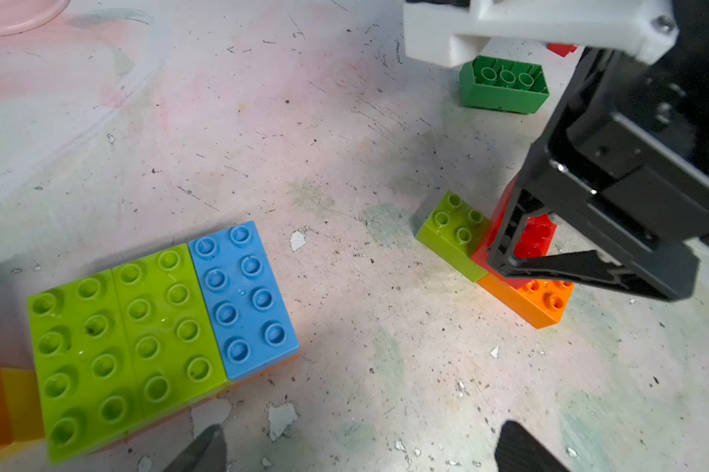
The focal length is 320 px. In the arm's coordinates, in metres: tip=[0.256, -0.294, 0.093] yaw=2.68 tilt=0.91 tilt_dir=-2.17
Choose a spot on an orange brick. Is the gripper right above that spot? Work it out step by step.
Orange brick: at (538, 302)
Going straight down, the gripper lands at: (334, 415)
Error right in the image ~ 0.114 m
Error up in the image ~ 0.056 m
Image right, in the arm's axes = (cos(yaw), sin(yaw)) = (cos(2.68), sin(2.68)) = (-0.895, 0.445)
Image up, in the arm's axes = (-sin(yaw), cos(yaw)) = (-0.445, -0.895)
Move = error right * image right + error up * image up = 0.114 * (-0.895, 0.445) + 0.056 * (-0.445, -0.895) = (-0.127, 0.001) m
Goal = tip + move = (0.256, -0.294) + (-0.127, 0.001) = (0.129, -0.293) m
Length of the move = sqrt((-0.127)**2 + 0.001**2) = 0.127 m
Lined up (within 0.02 m)? 0.127 >= 0.02, so no
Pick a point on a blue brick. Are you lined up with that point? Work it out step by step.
Blue brick: at (252, 326)
Going straight down, the gripper lands at: (334, 415)
Error right in the image ~ -0.041 m
Error up in the image ~ 0.035 m
Image right, in the arm's axes = (cos(yaw), sin(yaw)) = (cos(2.68), sin(2.68)) = (-0.895, 0.445)
Image up, in the arm's axes = (-sin(yaw), cos(yaw)) = (-0.445, -0.895)
Move = error right * image right + error up * image up = -0.041 * (-0.895, 0.445) + 0.035 * (-0.445, -0.895) = (0.021, -0.050) m
Goal = tip + move = (0.256, -0.294) + (0.021, -0.050) = (0.277, -0.344) m
Length of the move = sqrt(0.021**2 + (-0.050)**2) = 0.054 m
Lined up (within 0.02 m)? 0.054 >= 0.02, so no
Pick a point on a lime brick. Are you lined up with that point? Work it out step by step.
Lime brick: at (178, 368)
Going straight down, the gripper lands at: (334, 415)
Error right in the image ~ -0.068 m
Error up in the image ~ 0.018 m
Image right, in the arm's axes = (cos(yaw), sin(yaw)) = (cos(2.68), sin(2.68)) = (-0.895, 0.445)
Image up, in the arm's axes = (-sin(yaw), cos(yaw)) = (-0.445, -0.895)
Move = error right * image right + error up * image up = -0.068 * (-0.895, 0.445) + 0.018 * (-0.445, -0.895) = (0.053, -0.046) m
Goal = tip + move = (0.256, -0.294) + (0.053, -0.046) = (0.309, -0.340) m
Length of the move = sqrt(0.053**2 + (-0.046)**2) = 0.070 m
Lined up (within 0.02 m)? 0.070 >= 0.02, so no
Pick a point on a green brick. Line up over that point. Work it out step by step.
Green brick: at (454, 228)
Going straight down, the gripper lands at: (334, 415)
Error right in the image ~ 0.067 m
Error up in the image ~ 0.096 m
Image right, in the arm's axes = (cos(yaw), sin(yaw)) = (cos(2.68), sin(2.68)) = (-0.895, 0.445)
Image up, in the arm's axes = (-sin(yaw), cos(yaw)) = (-0.445, -0.895)
Move = error right * image right + error up * image up = 0.067 * (-0.895, 0.445) + 0.096 * (-0.445, -0.895) = (-0.103, -0.056) m
Goal = tip + move = (0.256, -0.294) + (-0.103, -0.056) = (0.153, -0.350) m
Length of the move = sqrt((-0.103)**2 + (-0.056)**2) = 0.117 m
Lined up before the move (within 0.02 m)? 0.117 >= 0.02, so no
